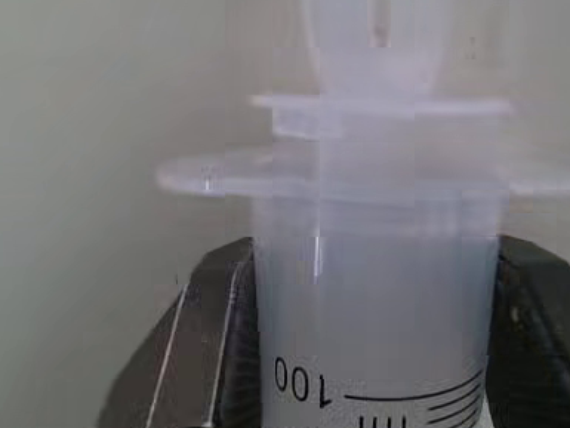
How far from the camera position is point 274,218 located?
0.080m

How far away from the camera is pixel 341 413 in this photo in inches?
3.06

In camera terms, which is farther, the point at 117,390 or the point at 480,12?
the point at 480,12

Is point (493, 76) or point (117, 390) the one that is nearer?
point (117, 390)

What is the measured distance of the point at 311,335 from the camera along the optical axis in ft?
0.254

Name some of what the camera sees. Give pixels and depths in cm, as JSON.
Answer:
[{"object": "syringe", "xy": [373, 348], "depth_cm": 7.5}]

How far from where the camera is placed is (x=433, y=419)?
0.258ft

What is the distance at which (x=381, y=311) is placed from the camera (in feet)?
0.245

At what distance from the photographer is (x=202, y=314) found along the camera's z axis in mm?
73

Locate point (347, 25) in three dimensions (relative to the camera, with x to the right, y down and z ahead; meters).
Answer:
(0.008, -0.025, 0.076)

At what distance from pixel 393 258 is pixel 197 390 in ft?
0.095

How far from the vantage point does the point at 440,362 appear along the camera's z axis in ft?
0.253

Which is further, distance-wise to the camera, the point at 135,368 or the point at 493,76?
the point at 493,76

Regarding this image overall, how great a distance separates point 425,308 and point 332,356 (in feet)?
0.045

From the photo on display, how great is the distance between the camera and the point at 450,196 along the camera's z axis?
7.4 cm

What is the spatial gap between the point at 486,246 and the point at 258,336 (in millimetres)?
34

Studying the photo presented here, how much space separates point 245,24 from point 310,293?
1.93 inches

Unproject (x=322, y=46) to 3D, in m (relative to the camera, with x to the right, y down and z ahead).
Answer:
(0.005, -0.023, 0.078)
